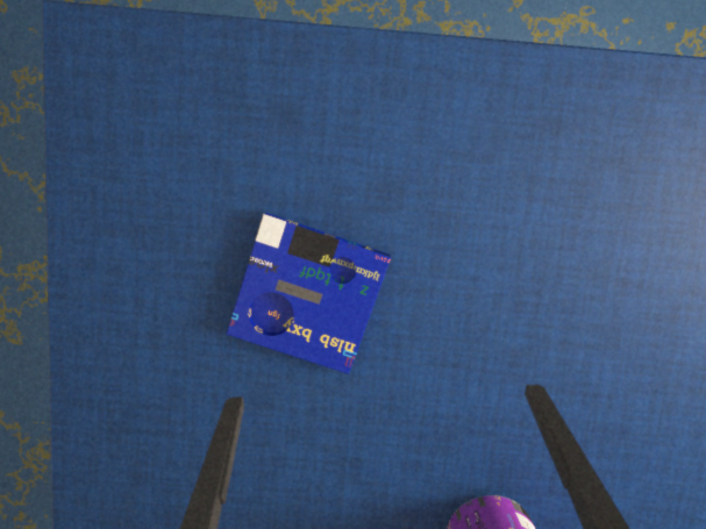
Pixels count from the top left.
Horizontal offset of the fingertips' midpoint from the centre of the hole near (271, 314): 75 mm
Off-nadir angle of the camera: 12°
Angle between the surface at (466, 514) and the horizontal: 90°
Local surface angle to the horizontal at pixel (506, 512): 90°
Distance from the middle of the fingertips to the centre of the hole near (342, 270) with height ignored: 19 mm
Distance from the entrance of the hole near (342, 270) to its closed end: 5 mm
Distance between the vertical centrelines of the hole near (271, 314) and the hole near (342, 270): 58 mm
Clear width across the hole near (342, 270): 19 mm
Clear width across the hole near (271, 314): 31 mm
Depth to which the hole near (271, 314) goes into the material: 7 mm
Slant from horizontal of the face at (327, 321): 0°
